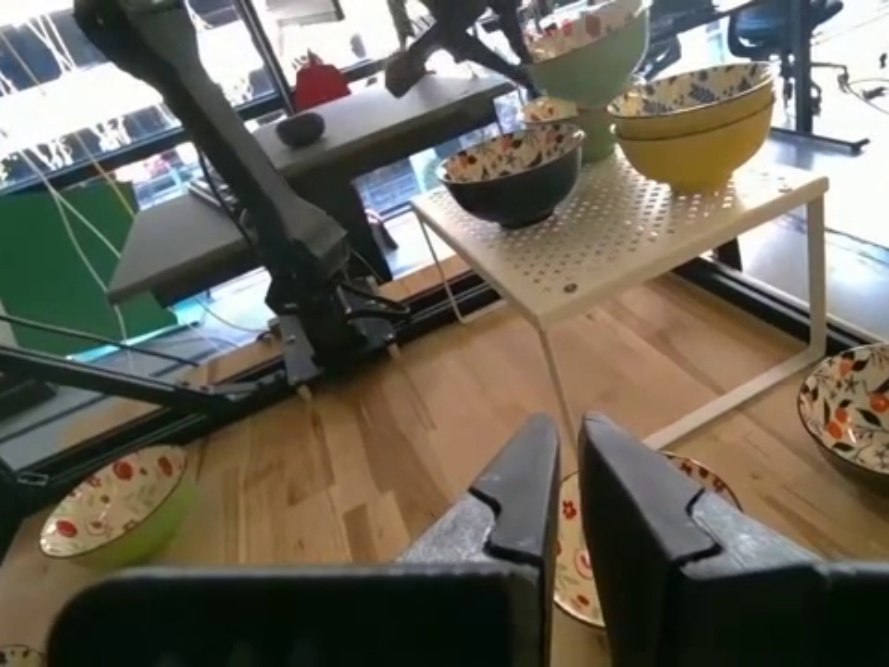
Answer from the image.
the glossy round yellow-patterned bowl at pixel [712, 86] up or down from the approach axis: up
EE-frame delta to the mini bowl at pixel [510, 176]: left: 14 millimetres / up: 10 millimetres / forward: 347 millimetres
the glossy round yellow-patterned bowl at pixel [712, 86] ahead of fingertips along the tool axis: 392 millimetres
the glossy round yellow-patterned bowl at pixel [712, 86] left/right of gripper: right
